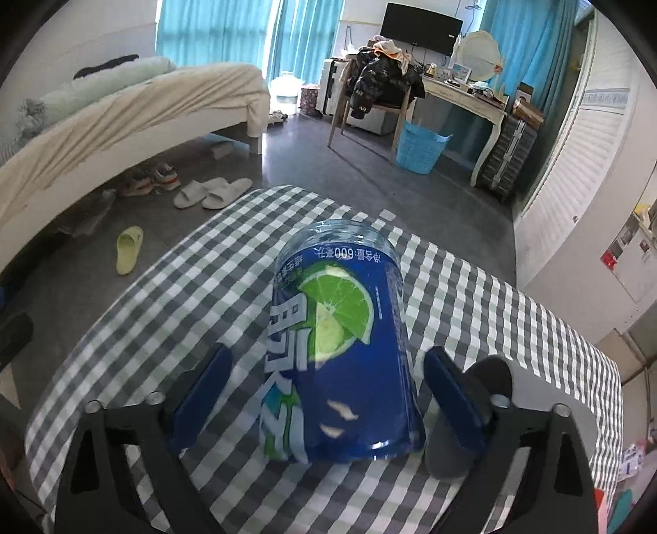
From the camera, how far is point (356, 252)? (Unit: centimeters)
10.8
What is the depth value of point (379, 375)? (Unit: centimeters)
7.8
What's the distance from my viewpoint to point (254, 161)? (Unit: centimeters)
136.0
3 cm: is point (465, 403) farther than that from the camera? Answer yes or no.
yes
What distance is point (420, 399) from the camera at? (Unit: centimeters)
13.5
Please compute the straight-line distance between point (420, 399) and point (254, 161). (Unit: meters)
1.525
